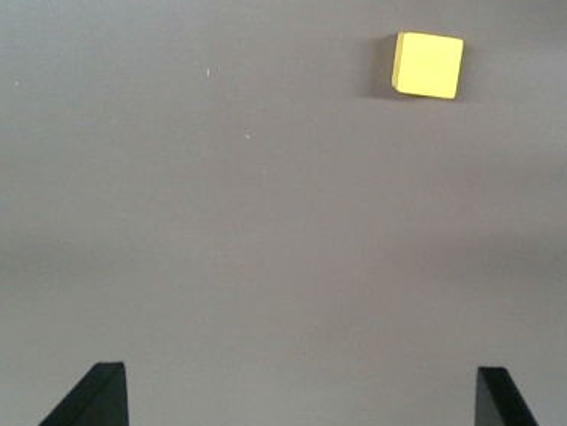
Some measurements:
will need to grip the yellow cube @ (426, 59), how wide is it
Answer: Maybe 5.2 cm.
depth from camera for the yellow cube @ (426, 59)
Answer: Close to 49.2 cm.
